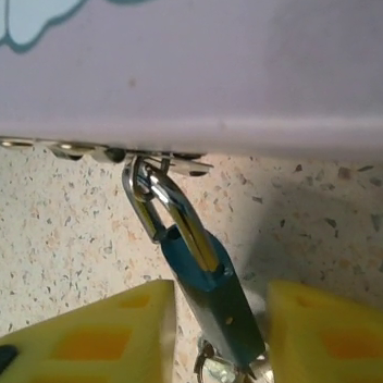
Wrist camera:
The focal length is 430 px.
Query: Tell me whether the hand should shift up or down, as the wrist camera sees it, to point at the padlock at (211, 295).
Result: up
Query: How far left or right of the fingertips is the padlock at (211, 295) (centimeters)?
Result: left 0.2
